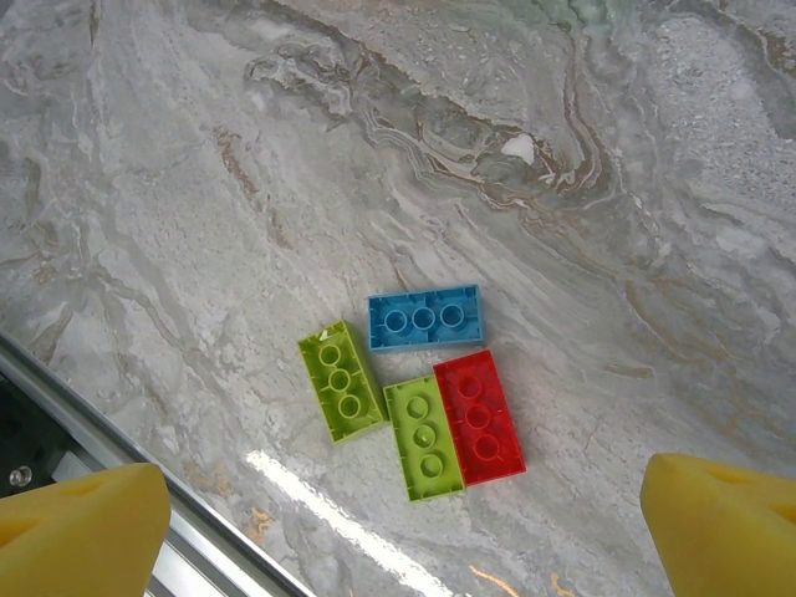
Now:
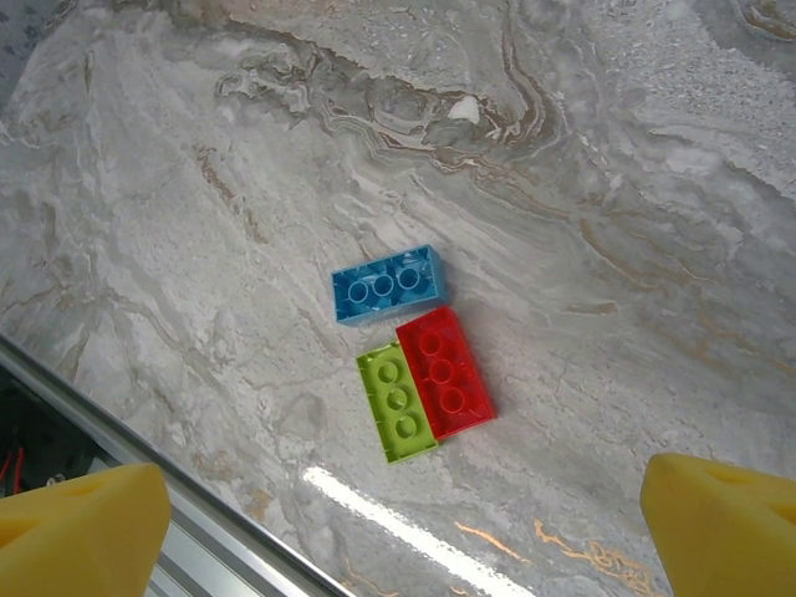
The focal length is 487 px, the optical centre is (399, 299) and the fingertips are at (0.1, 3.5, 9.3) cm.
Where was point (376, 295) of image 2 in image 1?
[415, 328]
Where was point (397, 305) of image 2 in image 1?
[437, 342]
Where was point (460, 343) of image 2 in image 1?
[501, 391]
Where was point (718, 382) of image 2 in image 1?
[743, 460]
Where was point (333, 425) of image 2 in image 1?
[349, 452]
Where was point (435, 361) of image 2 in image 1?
[472, 405]
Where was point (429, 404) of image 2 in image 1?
[462, 448]
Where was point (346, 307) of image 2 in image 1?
[380, 334]
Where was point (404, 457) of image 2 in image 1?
[428, 496]
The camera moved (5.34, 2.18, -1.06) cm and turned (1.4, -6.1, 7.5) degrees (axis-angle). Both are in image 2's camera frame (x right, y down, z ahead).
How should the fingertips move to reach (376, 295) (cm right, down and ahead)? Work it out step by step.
Same point in image 1: (415, 328)
Lens distortion: small
With the camera's turn undone = (415, 328) rotated by (-1.4, 6.1, -7.5) degrees = (472, 334)
Disparity in x = 472 − 376 = 96 px
Pixels from centre = 472 − 399 = 73 px
Depth = (focal length × move right − pixels from centre × move ahead) / disparity = (487 × 5.34 − 73 × (-1.06)) / 96 = (2600.58 − (-77.38)) / 96 = 2677.96 / 96 = 27.9 cm
Right of the camera = (x − centre x) × depth / focal length = (376 − 399) × 27.9 / 487 = -1.3 cm
Down from the camera = (y − centre y) × depth / focal length = (295 − 299) × 27.9 / 487 = -0.2 cm
Offset = (right, down, depth) − fingertips = (-1.3, -0.2, 27.9) − (0.1, 3.5, 9.3) = (-1.4, -3.7, 18.6) cm
Would closing now pinch that exact spot? no
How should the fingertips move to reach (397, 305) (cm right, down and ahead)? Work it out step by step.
Same point in image 1: (437, 342)
Lens distortion: small
With the camera's turn undone = (437, 342) rotated by (-1.4, 6.1, -7.5) degrees = (496, 346)
Disparity in x = 496 − 397 = 99 px
Pixels from centre = 496 − 399 = 97 px
Depth = (focal length × move right − pixels from centre × move ahead) / disparity = (487 × 5.34 − 97 × (-1.06)) / 99 = (2600.58 − (-102.82)) / 99 = 2703.4 / 99 = 27.3 cm
Right of the camera = (x − centre x) × depth / focal length = (397 − 399) × 27.3 / 487 = -0.1 cm
Down from the camera = (y − centre y) × depth / focal length = (305 − 299) × 27.3 / 487 = 0.3 cm
Offset = (right, down, depth) − fingertips = (-0.1, 0.3, 27.3) − (0.1, 3.5, 9.3) = (-0.2, -3.2, 18.0) cm
Would closing now pinch that exact spot? no
